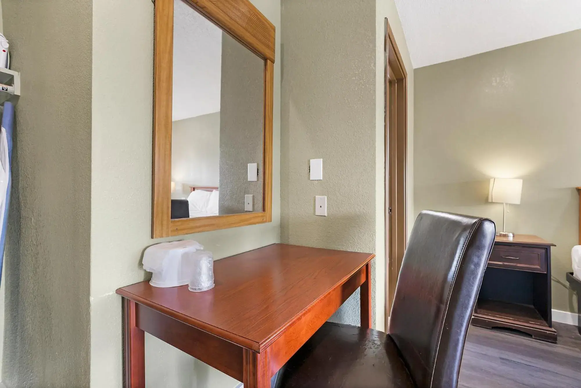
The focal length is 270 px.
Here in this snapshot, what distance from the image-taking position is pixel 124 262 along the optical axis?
0.90 m

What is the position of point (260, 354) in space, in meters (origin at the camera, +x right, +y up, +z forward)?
(-0.07, -0.35, 0.58)

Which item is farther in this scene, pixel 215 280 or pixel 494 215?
pixel 494 215

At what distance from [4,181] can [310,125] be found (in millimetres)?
1352

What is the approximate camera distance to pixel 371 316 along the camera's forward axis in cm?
135

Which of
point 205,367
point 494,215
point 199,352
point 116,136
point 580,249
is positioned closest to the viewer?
point 199,352

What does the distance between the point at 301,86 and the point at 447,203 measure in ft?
6.64

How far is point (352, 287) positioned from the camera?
1.15m

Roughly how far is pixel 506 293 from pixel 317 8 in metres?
2.83

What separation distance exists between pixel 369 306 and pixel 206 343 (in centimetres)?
89

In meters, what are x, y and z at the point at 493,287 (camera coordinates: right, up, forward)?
(1.89, -0.87, 2.48)

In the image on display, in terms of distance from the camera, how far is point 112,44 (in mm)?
868

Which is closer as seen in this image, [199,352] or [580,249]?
[199,352]

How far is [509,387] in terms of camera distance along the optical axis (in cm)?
150

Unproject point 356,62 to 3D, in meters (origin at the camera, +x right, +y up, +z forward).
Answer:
(0.35, 0.70, 1.42)

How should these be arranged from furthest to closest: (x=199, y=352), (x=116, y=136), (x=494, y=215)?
(x=494, y=215), (x=116, y=136), (x=199, y=352)

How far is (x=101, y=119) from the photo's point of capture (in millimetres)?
842

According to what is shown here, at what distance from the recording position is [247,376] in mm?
588

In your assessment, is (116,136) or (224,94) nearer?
(116,136)

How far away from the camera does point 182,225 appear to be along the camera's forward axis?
1.06 m

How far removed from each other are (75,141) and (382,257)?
1.46 meters

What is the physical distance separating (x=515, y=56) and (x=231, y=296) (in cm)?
317

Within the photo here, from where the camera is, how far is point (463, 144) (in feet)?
8.64
